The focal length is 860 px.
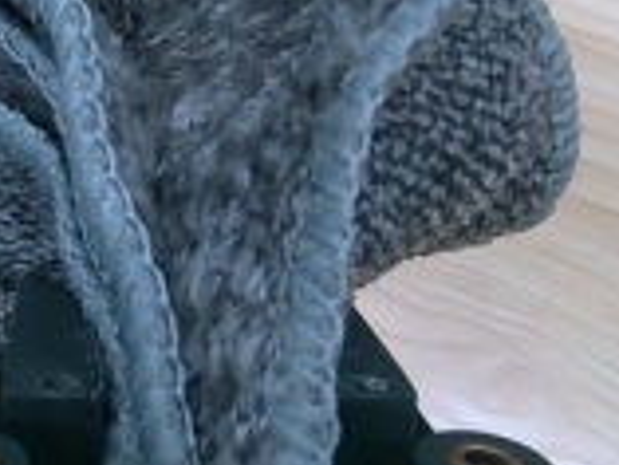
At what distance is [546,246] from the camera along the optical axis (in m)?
0.240

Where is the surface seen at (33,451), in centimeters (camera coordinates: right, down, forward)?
(-2.4, 2.0, 7.3)

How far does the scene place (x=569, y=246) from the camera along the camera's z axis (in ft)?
0.788

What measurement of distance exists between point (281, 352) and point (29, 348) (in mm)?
25

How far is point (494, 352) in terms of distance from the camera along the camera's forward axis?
0.228 metres

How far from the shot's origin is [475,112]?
11.1cm

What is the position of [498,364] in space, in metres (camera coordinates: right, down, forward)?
(0.045, 0.033, 0.227)

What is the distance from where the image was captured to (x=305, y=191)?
8.5 cm

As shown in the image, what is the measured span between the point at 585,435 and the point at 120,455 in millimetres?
167

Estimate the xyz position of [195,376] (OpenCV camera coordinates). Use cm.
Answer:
(-1.1, 1.4, 8.1)

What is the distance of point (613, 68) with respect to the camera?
0.262m

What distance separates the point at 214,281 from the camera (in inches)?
3.34

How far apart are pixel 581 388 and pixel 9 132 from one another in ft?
0.552

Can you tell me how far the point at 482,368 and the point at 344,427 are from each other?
15.3 cm

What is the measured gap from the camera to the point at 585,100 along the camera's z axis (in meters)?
0.257

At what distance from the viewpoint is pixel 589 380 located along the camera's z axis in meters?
0.226
